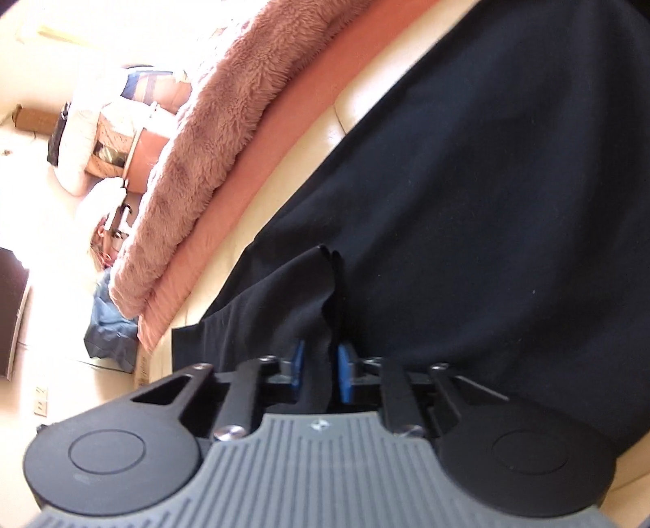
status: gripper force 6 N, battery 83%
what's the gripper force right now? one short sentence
the gripper force is 6 N.
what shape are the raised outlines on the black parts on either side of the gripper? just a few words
round, like flattened circles
Estimate the distance between the camera and the spot at [393, 250]. Reply in plain English.
Looks like 5.7 inches.
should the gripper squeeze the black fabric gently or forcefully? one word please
gently
Give the depth of the spot at [152, 286] relative to the camera. Reply in plain English.
That's 24.0 inches.
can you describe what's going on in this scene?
a gripper with black fingers and blue tips is at the edge of a large piece of black fabric lying on a cream, cushioned-looking surface. next to it is a fluffy pink blanket or throw, and a cluttered pile of items sits in the bright background. the whole view is tilted sideways.
Need the closer of the spot at [151, 274] and the point near [488, 210] to the camera. Reply in plain English.
That's the point near [488, 210].
